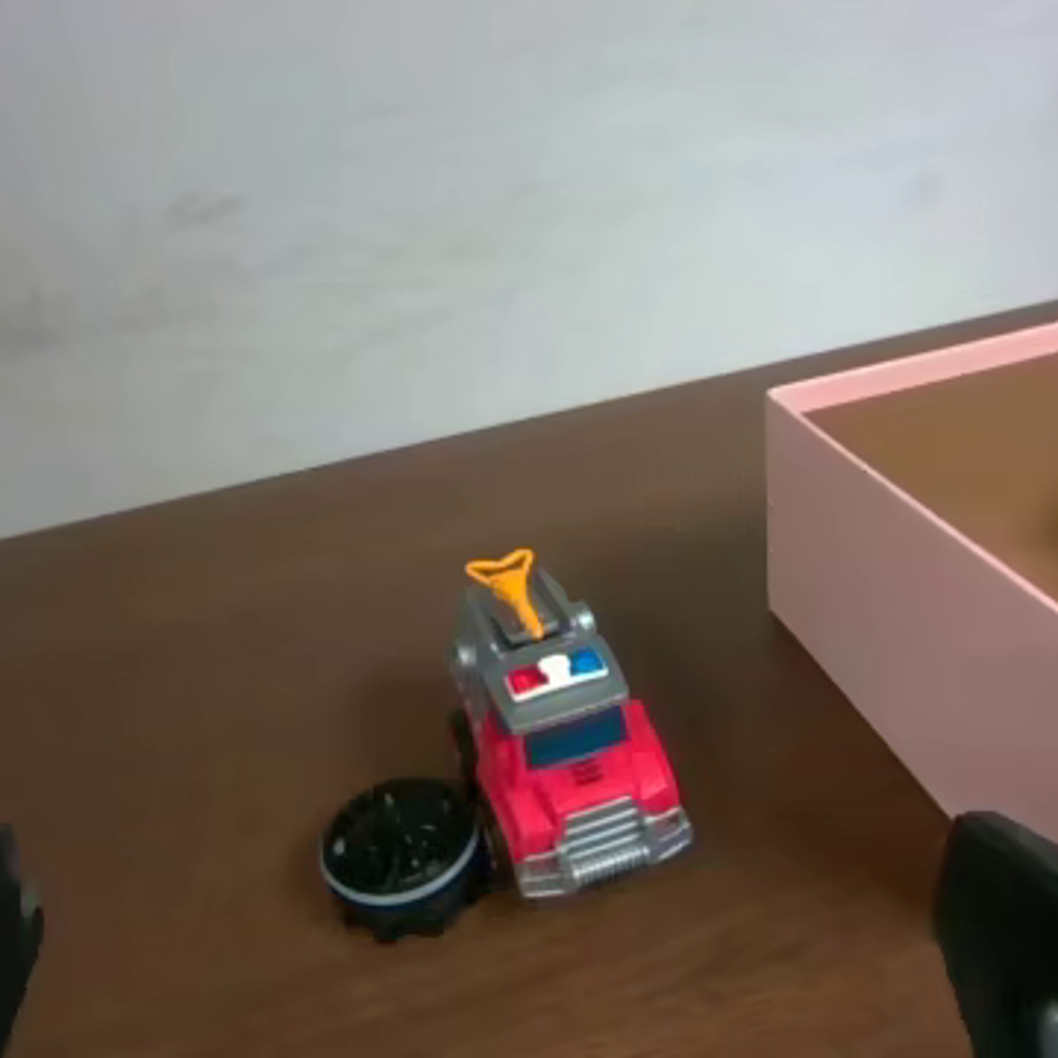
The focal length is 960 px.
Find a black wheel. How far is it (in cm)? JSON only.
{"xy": [404, 841], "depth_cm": 30.6}
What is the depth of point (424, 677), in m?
0.414
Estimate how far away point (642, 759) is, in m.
0.293
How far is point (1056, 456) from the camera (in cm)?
39.8
